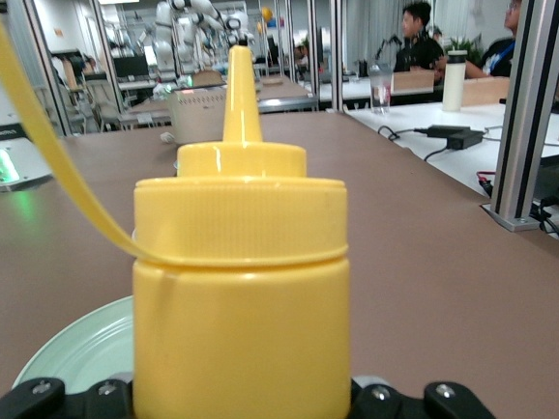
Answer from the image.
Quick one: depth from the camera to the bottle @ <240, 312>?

7.8 cm.

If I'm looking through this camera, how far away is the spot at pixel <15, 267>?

53.5 cm.

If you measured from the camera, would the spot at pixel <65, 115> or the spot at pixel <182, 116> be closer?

The spot at pixel <182, 116>.

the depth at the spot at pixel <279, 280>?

8.0 cm.

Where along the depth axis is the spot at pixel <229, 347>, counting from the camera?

7.8 cm.

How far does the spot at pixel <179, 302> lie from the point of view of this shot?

8.0 cm.

